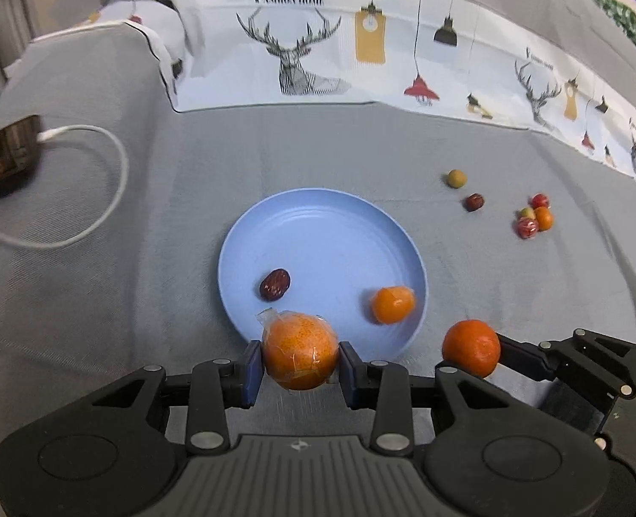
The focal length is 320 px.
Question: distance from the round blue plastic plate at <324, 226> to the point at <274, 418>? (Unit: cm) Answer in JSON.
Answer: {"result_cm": 19.7}

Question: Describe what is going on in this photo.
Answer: A black two-fingered gripper is holding a plastic-wrapped orange fruit at the near edge of a blue plate. The plate sits on a grey cloth and already has a smaller orange fruit and a dark red, date-like item on it. More small fruits lie on the cloth to the right, and a white cloth printed with deer and lamps is at the top.

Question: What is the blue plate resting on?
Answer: A grey cloth

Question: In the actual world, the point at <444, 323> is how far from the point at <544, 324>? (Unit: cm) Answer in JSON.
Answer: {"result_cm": 15.9}

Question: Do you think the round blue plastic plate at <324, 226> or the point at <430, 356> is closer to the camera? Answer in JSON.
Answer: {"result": "point at <430, 356>"}

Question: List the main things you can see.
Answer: Blue plate, orange fruits, dark red date-like item, small round fruits, grey cloth, deer-print cloth, white cable, black gripper

